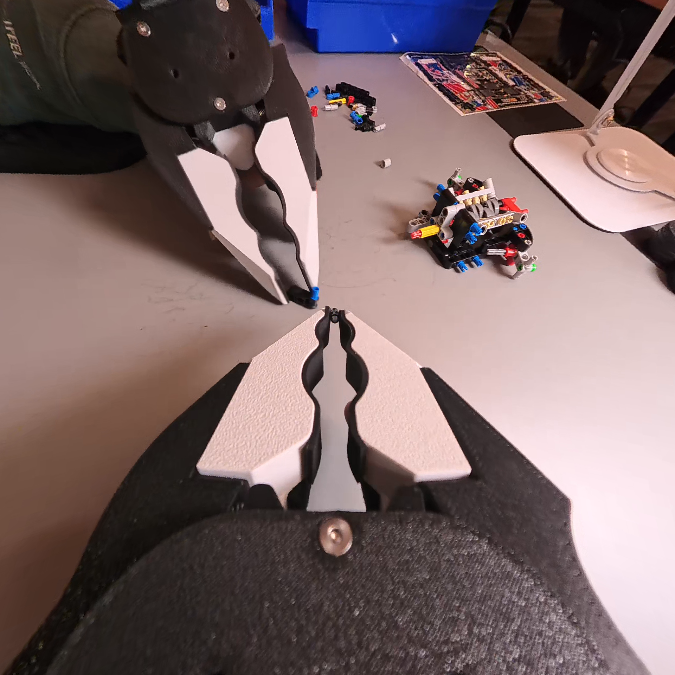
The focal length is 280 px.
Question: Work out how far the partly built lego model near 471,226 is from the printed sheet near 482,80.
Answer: around 38.9cm

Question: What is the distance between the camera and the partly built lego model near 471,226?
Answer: around 21.1cm

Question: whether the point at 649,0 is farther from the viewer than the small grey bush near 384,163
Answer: yes

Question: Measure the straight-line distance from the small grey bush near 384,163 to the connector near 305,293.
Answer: around 18.5cm

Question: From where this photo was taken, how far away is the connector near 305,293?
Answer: around 20.6cm

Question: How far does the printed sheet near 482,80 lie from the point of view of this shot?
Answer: around 42.5cm

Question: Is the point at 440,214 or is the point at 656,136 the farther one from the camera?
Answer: the point at 656,136

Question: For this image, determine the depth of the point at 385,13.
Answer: around 38.5cm

